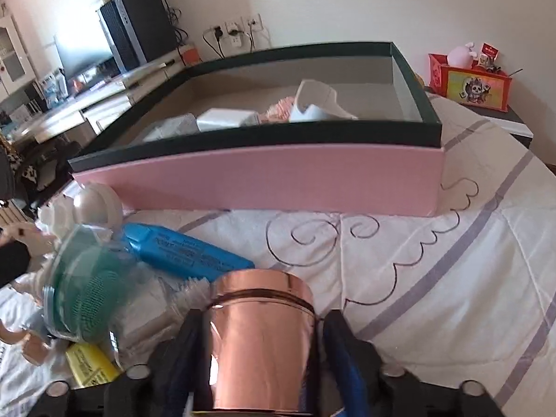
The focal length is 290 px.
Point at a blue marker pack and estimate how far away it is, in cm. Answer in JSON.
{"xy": [184, 252], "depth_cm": 16.0}
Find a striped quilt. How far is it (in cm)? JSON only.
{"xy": [479, 280], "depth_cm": 11.2}
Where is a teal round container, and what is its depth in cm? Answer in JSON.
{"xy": [86, 294], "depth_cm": 12.3}
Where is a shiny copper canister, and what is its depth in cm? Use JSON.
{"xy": [262, 346], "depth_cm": 8.9}
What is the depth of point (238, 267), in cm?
14.7
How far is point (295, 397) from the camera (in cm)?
7.9
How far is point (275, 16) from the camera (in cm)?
97.6
